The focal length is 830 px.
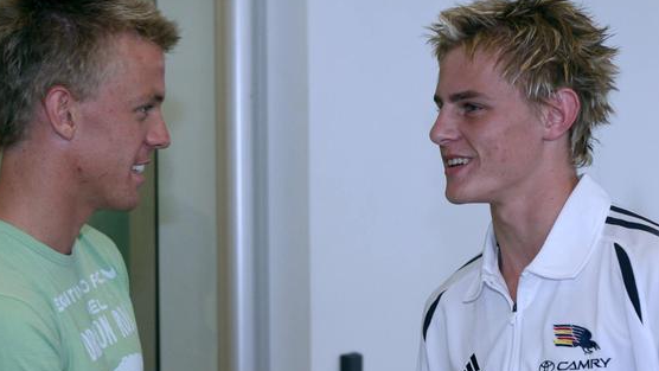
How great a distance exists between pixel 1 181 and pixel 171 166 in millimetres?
999

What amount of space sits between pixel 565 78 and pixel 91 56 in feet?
2.65

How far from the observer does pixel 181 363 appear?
226 cm

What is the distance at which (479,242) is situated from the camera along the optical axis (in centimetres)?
258

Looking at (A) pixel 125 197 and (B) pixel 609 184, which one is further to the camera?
(B) pixel 609 184

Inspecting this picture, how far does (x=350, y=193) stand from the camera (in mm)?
2211

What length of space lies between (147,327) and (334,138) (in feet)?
2.37

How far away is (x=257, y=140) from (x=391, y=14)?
509 mm

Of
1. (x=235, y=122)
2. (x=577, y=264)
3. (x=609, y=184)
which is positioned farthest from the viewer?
(x=609, y=184)

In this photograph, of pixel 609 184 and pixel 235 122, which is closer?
pixel 235 122

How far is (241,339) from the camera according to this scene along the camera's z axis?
219 cm

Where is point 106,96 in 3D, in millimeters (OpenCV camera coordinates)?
(-357, -142, 1324)

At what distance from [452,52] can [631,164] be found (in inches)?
64.0

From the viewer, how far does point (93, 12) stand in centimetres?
131

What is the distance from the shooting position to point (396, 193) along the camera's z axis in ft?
7.62

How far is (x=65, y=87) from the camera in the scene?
1.28 metres

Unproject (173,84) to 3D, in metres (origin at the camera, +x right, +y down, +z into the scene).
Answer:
(-0.42, -0.27, 2.24)

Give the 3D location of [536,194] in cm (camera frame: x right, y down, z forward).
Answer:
(36, 2, 145)

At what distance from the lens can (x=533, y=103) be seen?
1.48 m

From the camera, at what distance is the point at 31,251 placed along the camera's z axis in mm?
1213

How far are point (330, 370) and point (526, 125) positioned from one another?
98 cm

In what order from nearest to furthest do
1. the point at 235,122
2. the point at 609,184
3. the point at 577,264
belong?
the point at 577,264
the point at 235,122
the point at 609,184
